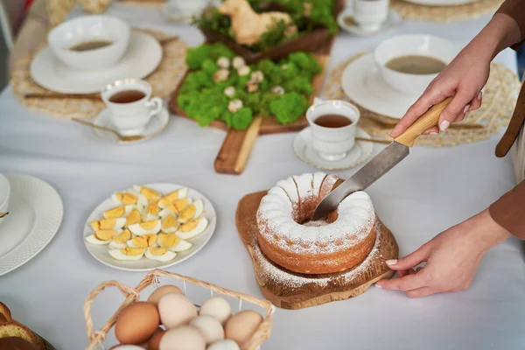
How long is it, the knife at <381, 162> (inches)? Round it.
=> Around 11 in, longest side.
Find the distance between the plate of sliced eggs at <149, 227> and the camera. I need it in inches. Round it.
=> Somewhere near 53 in.
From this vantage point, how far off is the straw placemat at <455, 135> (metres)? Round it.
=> I'd say 1.53 m.
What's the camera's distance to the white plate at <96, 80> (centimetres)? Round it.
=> Roughly 174 cm from the viewpoint.
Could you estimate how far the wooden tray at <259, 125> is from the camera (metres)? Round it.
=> The camera is 1.58 m from the wooden tray at <259, 125>.
